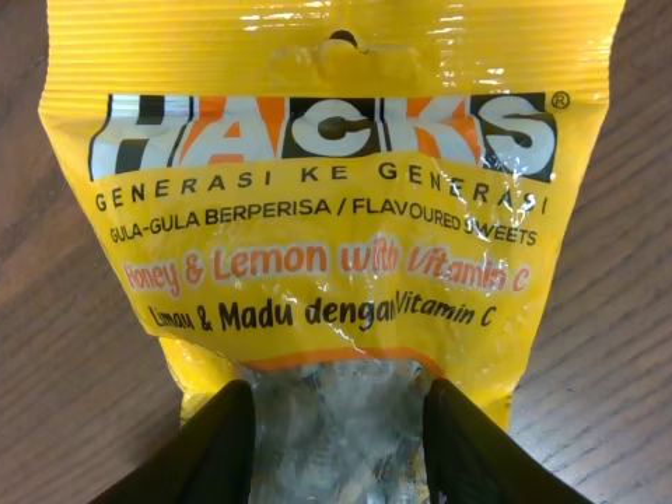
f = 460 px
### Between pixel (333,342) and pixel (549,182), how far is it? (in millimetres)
50

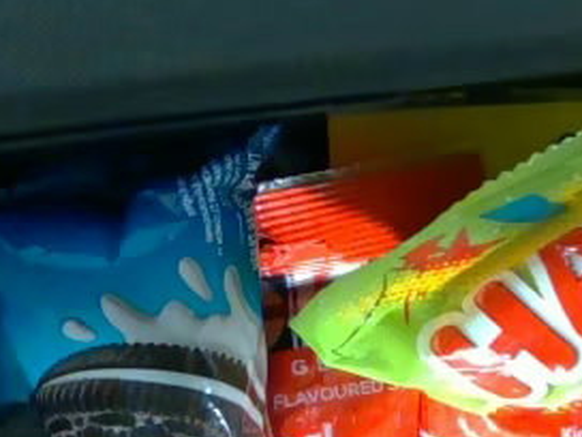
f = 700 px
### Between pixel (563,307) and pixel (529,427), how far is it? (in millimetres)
35

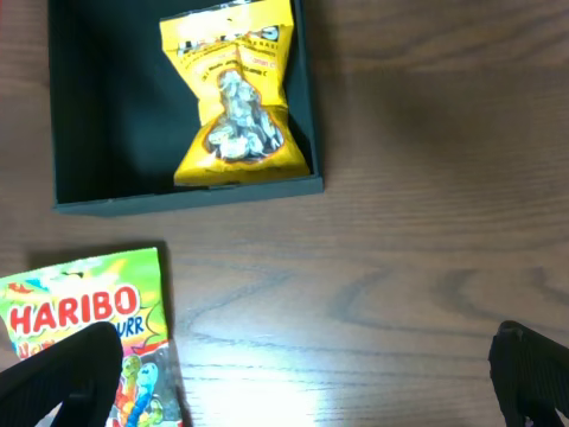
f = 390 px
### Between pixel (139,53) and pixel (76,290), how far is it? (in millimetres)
224

